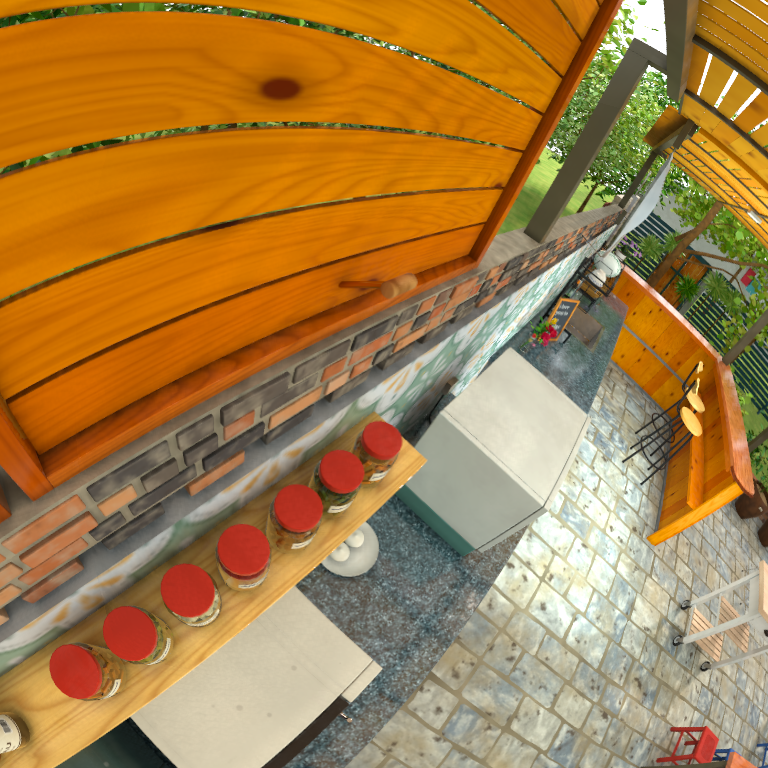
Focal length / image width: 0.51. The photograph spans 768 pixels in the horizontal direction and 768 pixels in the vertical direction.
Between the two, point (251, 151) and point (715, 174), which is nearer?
point (251, 151)

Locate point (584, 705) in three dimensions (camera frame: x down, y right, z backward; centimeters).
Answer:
(197.1, 122.9, -162.0)

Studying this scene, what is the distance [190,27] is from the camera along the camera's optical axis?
0.15 m

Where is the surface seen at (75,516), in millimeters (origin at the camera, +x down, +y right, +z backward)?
(147, -343, -326)

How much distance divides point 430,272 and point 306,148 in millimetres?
464

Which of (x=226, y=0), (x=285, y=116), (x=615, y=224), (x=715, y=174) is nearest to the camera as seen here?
(x=226, y=0)

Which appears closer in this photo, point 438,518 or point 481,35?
point 481,35

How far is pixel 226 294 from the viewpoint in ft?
1.24

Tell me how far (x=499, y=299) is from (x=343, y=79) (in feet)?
3.36

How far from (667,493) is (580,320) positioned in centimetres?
192.0

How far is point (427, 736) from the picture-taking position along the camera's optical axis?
1374 millimetres

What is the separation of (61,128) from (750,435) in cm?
703.1

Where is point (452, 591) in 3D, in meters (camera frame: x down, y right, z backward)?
(0.689, 0.227, -1.171)

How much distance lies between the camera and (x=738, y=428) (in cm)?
241.9

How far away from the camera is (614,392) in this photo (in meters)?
3.91

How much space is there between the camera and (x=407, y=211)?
531 millimetres

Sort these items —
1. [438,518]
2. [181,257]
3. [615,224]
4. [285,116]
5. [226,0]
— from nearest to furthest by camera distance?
[226,0]
[285,116]
[181,257]
[438,518]
[615,224]

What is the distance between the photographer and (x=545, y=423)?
116.5cm

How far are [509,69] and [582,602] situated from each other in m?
2.80

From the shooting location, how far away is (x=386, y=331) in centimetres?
67.5

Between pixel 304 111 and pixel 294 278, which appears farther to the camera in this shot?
pixel 294 278

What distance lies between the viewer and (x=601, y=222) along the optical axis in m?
2.28

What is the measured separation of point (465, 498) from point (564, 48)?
114.6cm
